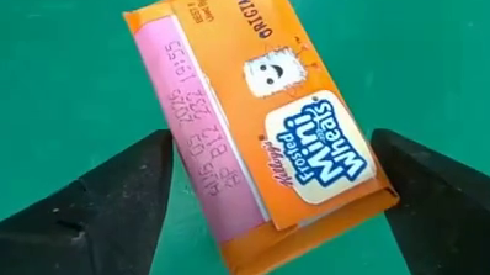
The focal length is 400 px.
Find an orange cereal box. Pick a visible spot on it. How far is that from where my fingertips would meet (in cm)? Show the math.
Where the fingertips would meet: at (281, 152), depth ≈ 10.9 cm
Orange cereal box: at (259, 128), depth ≈ 9.0 cm
Forward = object depth − fingertip depth = 9.0 − 10.9 = -1.9 cm
Right of the fingertips ≈ -0.7 cm
Down from the fingertips ≈ -0.8 cm
Total distance = √(forward² + right² + down²) = √((-1.9)² + (-0.7)² + (-0.8)²) = 2.2 cm
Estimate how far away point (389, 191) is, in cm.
9.0
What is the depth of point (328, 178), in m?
0.087
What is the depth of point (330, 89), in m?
0.096
